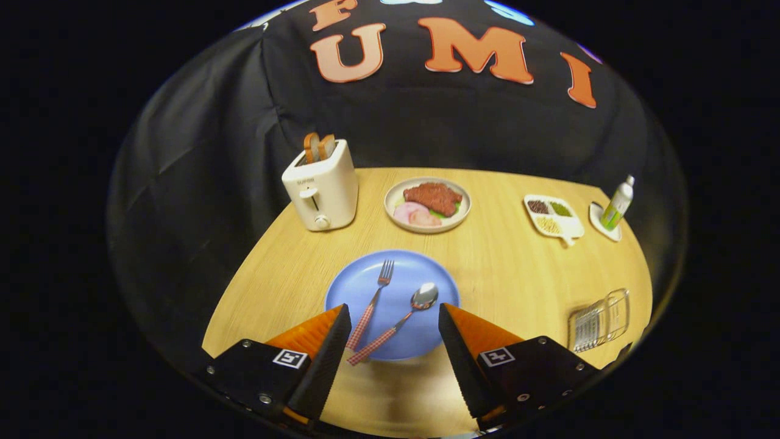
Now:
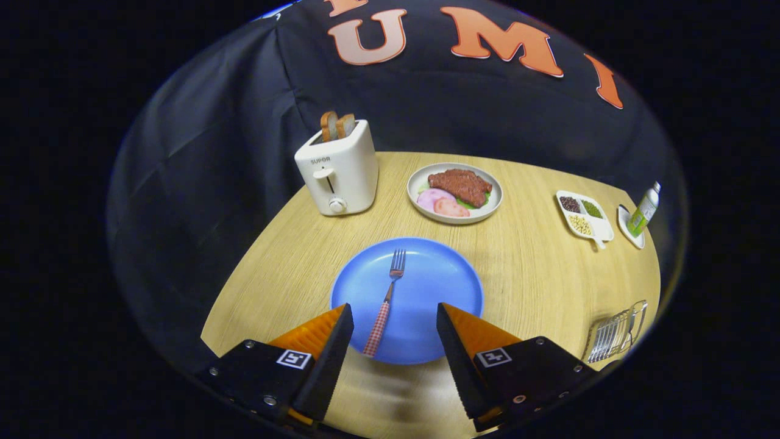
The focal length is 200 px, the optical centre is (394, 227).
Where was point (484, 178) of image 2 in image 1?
[455, 190]
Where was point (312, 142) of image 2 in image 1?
[296, 164]
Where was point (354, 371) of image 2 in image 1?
[346, 370]
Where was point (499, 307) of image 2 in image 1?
[472, 305]
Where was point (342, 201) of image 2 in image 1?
[326, 217]
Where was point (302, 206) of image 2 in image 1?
[289, 222]
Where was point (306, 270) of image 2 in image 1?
[298, 280]
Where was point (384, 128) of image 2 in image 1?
[362, 145]
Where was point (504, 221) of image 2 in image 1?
[473, 227]
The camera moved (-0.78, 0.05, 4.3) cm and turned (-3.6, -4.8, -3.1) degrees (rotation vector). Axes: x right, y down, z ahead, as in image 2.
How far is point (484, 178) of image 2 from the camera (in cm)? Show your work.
Same point in image 1: (455, 190)
Lens distortion: too large to triangulate
Estimated depth ≈ 41.1 cm
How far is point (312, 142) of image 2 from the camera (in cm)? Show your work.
Same point in image 1: (296, 164)
Lens distortion: too large to triangulate
Estimated depth ≈ 33.9 cm
